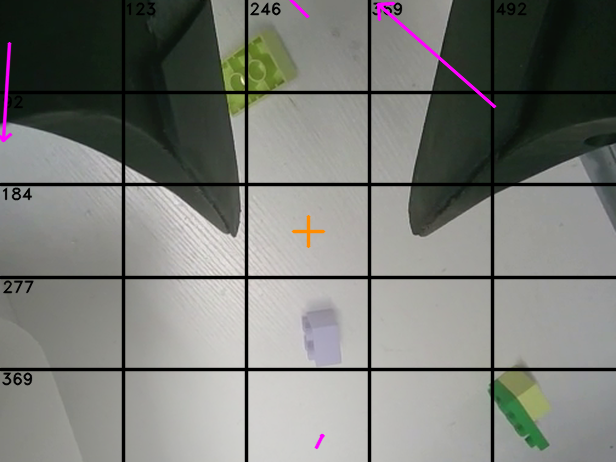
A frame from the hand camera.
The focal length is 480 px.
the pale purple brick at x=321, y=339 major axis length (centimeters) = 4
